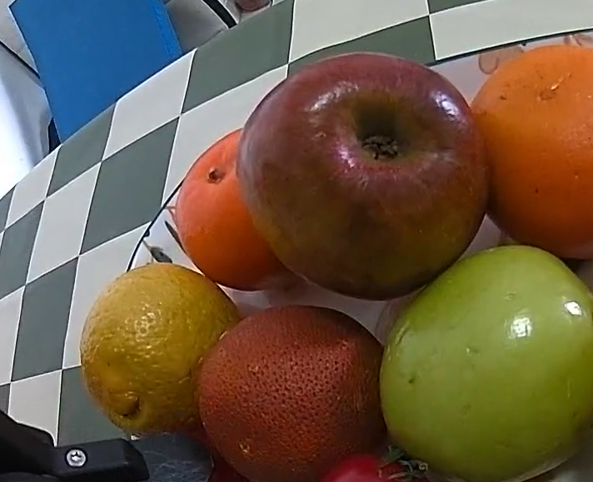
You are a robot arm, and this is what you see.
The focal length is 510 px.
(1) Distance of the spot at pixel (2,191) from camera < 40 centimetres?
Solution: no
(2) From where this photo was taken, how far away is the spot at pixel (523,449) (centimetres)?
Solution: 9.4 centimetres
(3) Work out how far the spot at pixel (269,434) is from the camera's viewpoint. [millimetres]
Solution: 119 millimetres
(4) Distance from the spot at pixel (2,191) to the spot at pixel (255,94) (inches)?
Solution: 33.0 inches
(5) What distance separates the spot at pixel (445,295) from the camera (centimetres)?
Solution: 11.0 centimetres
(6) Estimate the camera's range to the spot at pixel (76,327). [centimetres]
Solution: 29.0 centimetres
